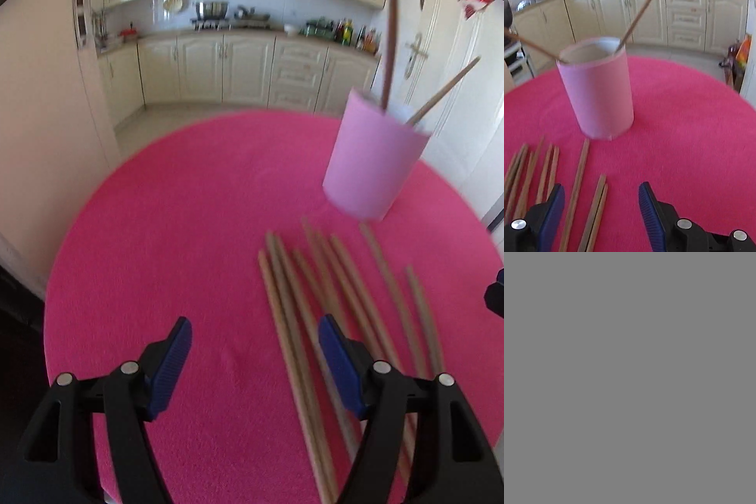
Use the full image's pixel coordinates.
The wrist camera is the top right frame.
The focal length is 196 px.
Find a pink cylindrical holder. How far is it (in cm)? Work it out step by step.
Pixel: (597, 95)
Edge pixels: (569, 100), (629, 78)
Size in the image = sqrt((629 - 569)^2 + (100 - 78)^2) = 64 px
Physical size ≈ 7.4 cm
Distance = focal length * physical size / size in the image = 196 * 7.4 / 64 = 22.7 cm
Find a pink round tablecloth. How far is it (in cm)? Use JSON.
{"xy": [695, 133], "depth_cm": 23.3}
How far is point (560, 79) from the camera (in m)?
0.394
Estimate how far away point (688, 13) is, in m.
1.467
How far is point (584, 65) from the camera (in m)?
0.182
